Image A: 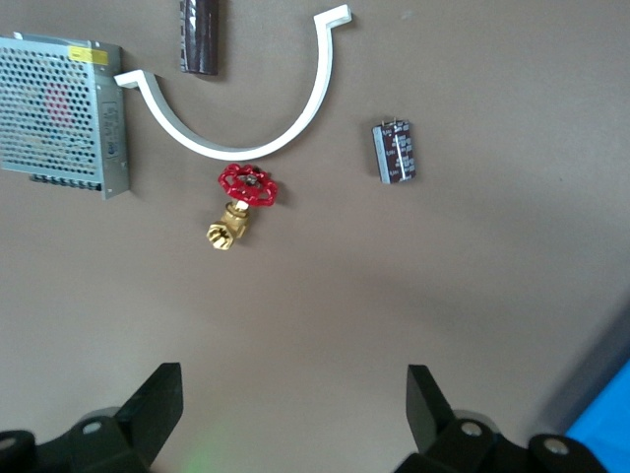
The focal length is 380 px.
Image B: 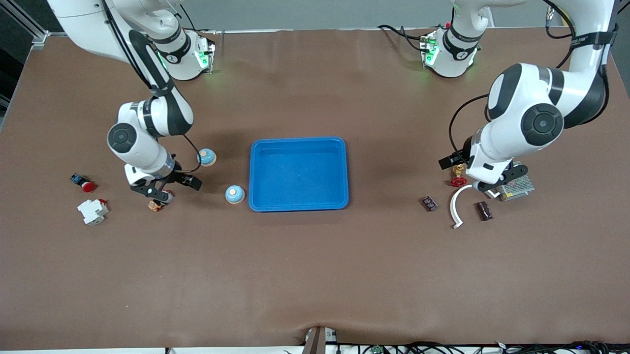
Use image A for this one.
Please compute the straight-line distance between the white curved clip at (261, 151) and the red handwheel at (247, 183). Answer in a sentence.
Going straight from the white curved clip at (261, 151) to the red handwheel at (247, 183) covers 3.0 cm.
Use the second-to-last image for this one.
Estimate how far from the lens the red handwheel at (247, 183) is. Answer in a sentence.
The distance from the camera to the red handwheel at (247, 183) comes out to 32.4 cm.
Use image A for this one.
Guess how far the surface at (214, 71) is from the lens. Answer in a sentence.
From where the picture was taken, the surface at (214, 71) is about 31.5 cm away.
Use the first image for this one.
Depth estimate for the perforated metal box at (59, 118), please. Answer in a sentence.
Along the camera's viewing axis, the perforated metal box at (59, 118) is 32.0 cm out.
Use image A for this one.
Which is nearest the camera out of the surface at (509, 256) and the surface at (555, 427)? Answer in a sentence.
When the surface at (509, 256) and the surface at (555, 427) are compared by distance to the camera, the closer is the surface at (509, 256).
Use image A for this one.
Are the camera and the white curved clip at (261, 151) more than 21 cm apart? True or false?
true
